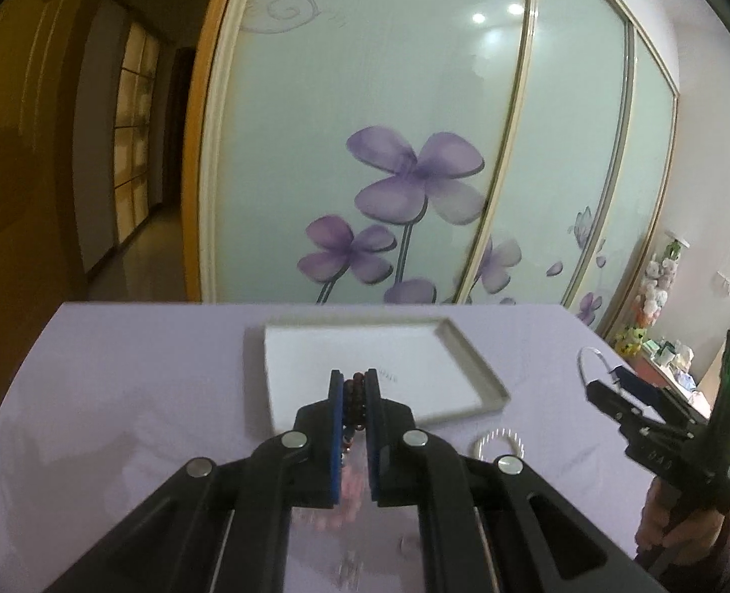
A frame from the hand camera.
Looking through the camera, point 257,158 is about 637 millimeters away.
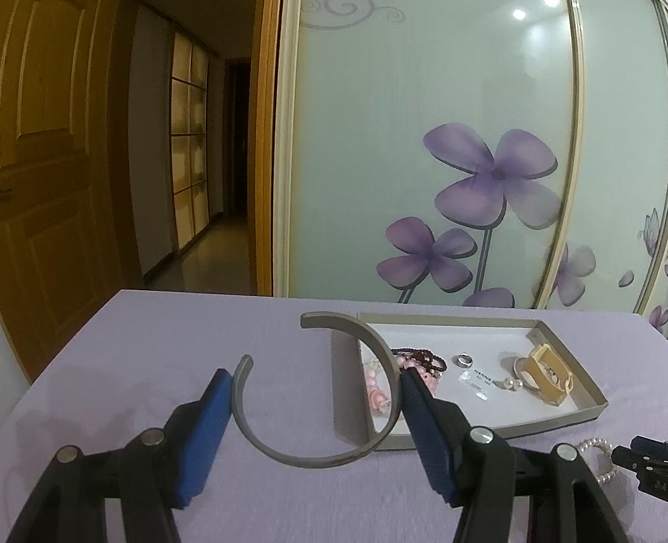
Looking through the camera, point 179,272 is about 2342 millimeters away.
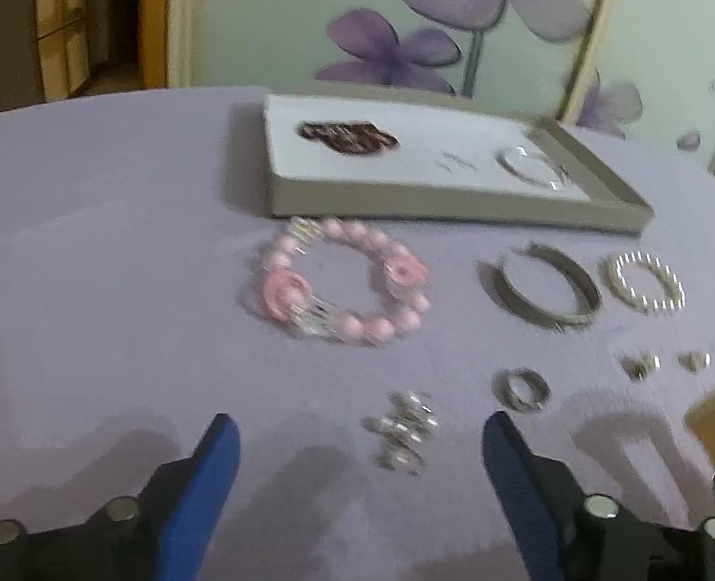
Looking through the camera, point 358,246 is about 235 millimeters away.
